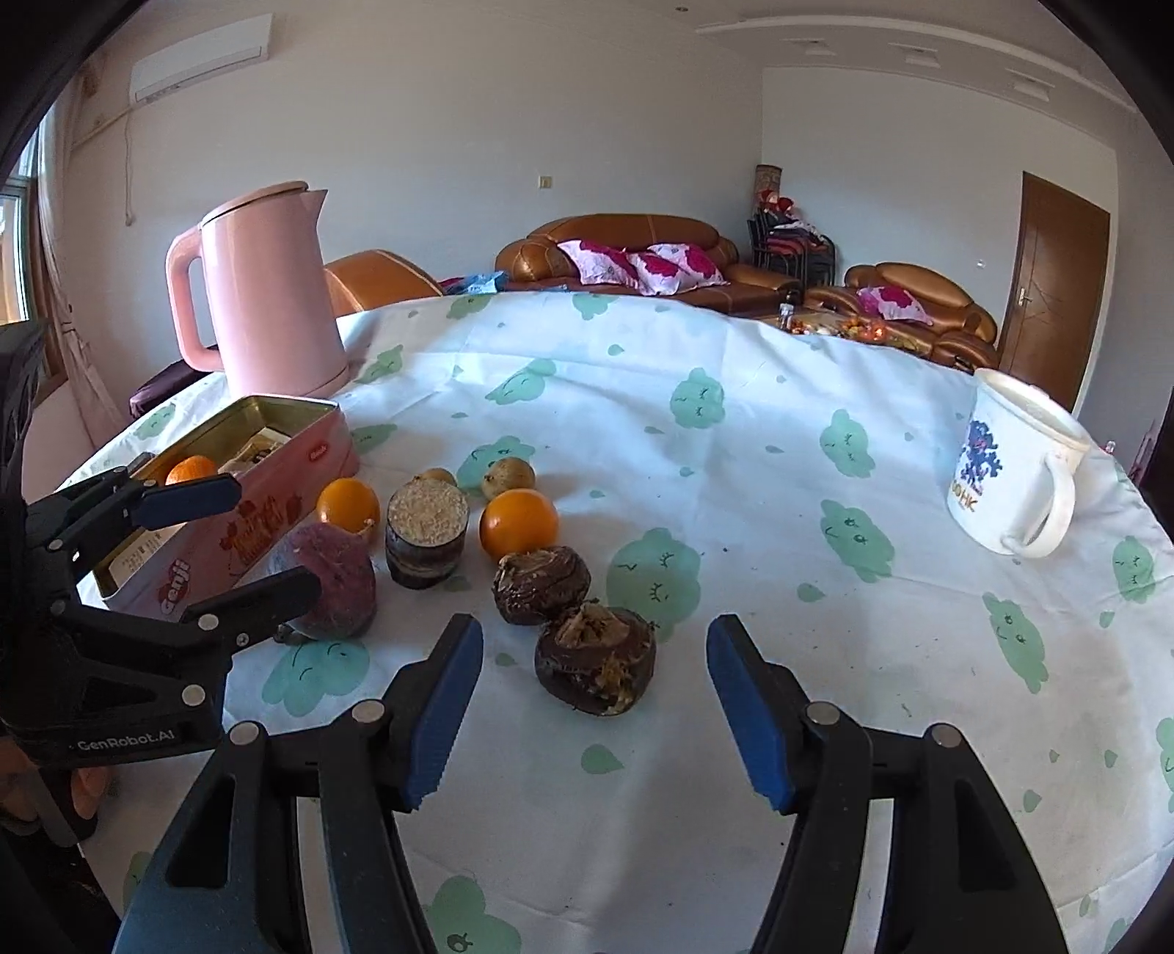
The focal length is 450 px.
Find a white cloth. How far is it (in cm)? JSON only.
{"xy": [690, 442], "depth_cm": 29.1}
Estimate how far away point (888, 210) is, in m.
2.61
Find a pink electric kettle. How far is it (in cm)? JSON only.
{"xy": [271, 310], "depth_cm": 30.6}
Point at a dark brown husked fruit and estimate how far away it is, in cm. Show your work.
Pixel: (596, 654)
Edge pixels: (541, 635), (650, 678)
Apparent size = sqrt((650 - 541)^2 + (678 - 635)^2) = 117 px
Real size: about 4.0 cm
Distance = focal length * real size / apparent size = 450 * 4.0 / 117 = 15.4 cm
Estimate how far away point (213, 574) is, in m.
0.18
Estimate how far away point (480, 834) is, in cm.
11.0
